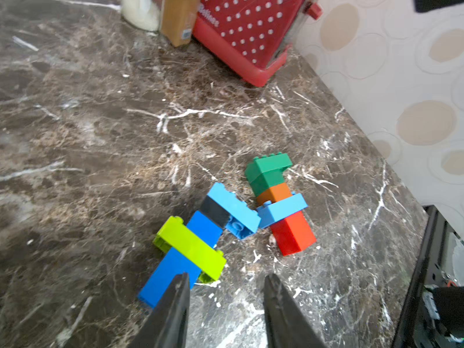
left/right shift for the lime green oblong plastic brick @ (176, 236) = left 0.042 m
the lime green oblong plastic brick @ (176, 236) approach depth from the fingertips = 0.066 m
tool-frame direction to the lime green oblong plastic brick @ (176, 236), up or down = down
